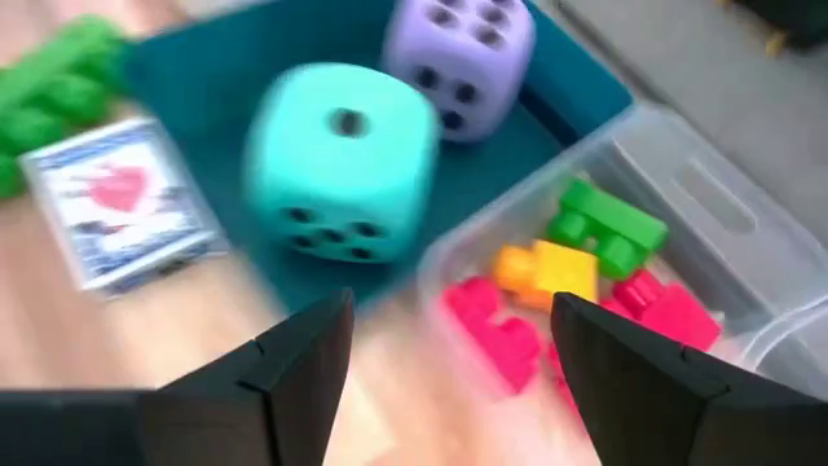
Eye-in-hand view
* **the purple die near (458, 40) left/right from fingers:** Right by 0.5 in.
* **the purple die near (458, 40) vertical offset from gripper line, end-effector frame:** Up by 2.9 in.
* **forward distance from the fingertips along the gripper's axis to the purple die near (458, 40):** 6.4 in.
* **fingertip plane to the cyan die near (346, 127):** 4.1 in.
* **gripper lateral delta to the cyan die near (346, 127):** Left by 1.7 in.
* **gripper-frame vertical shift to the cyan die near (346, 127):** Up by 1.3 in.
